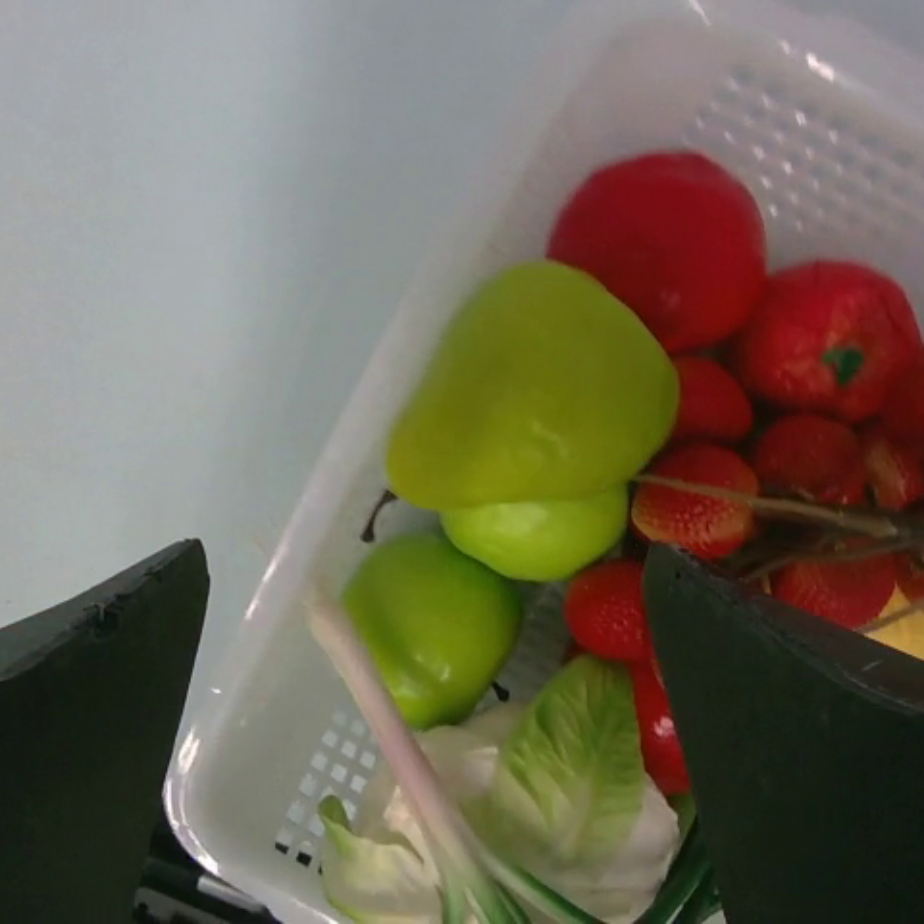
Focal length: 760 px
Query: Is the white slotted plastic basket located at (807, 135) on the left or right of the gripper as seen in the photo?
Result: Right.
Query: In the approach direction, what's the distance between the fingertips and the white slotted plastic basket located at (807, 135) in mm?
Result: 140 mm.
